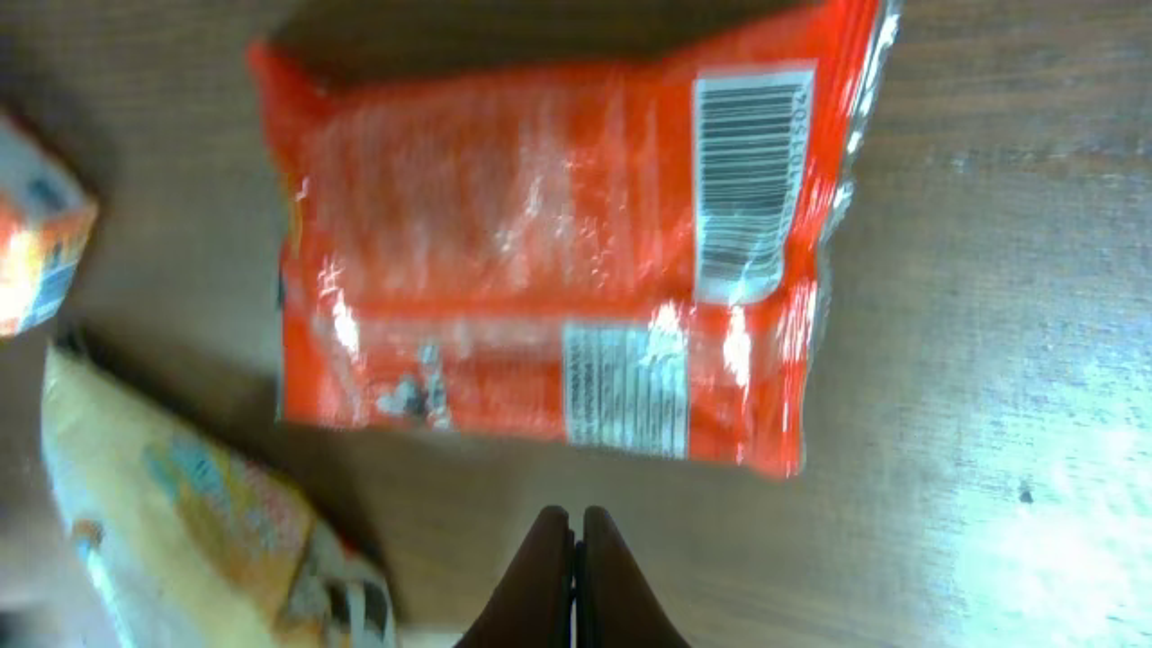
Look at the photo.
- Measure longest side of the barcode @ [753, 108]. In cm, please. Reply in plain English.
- The maximum extent of the barcode @ [753, 108] is roughly 4 cm.
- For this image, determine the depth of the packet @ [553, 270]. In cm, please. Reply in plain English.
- From the lens, the packet @ [553, 270] is about 13 cm away.
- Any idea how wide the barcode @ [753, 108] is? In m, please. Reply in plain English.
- The physical width of the barcode @ [753, 108] comes out to 0.02 m.
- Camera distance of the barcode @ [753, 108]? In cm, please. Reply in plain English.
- The z-distance from the camera to the barcode @ [753, 108] is 11 cm.
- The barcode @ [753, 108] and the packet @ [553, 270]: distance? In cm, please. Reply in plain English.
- Measured in 3D, the distance from the barcode @ [753, 108] to the packet @ [553, 270] is 5 cm.
